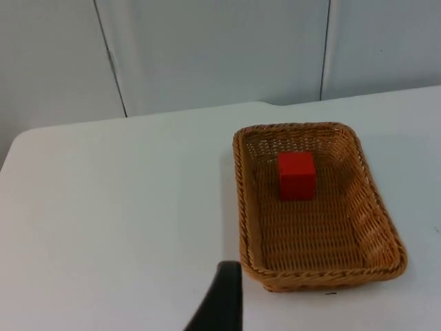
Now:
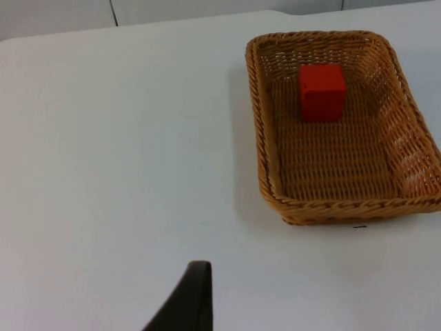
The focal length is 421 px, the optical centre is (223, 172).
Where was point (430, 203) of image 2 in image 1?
[384, 272]
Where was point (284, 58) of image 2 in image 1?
[267, 145]
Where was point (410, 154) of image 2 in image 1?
[371, 229]
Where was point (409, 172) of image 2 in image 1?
[371, 245]
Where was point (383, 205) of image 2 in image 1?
[344, 274]
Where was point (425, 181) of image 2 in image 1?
[383, 253]
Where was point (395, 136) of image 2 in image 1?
[359, 213]
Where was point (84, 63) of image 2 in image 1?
[96, 150]
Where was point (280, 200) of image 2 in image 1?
[257, 270]
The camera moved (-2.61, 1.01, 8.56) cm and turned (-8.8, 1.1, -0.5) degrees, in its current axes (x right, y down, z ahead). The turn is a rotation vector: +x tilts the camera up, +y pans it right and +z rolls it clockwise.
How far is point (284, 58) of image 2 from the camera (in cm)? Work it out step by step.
Same point in image 1: (267, 145)
Lens distortion: small
Corrected for the turn = (267, 145) rotated by (8.8, -1.1, 0.5) degrees = (260, 79)
Shift in x = 260 - 284 = -24 px
Pixels from centre = 260 - 223 = 37 px
Depth = (focal length * move right - pixels from centre * move ahead) / shift = (421 * (-2.61) - 37 * 8.56) / (-24) = (-1098.81 - 316.72) / (-24) = -1415.53 / (-24) = 59.0 cm
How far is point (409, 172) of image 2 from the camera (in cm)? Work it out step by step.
Same point in image 1: (371, 245)
Lens distortion: small
Corrected for the turn = (371, 245) rotated by (8.8, -1.1, 0.5) degrees = (360, 181)
Shift in x = 360 - 409 = -49 px
Pixels from centre = 360 - 223 = 137 px
Depth = (focal length * move right - pixels from centre * move ahead) / shift = (421 * (-2.61) - 137 * 8.56) / (-49) = (-1098.81 - 1172.72) / (-49) = -2271.53 / (-49) = 46.4 cm
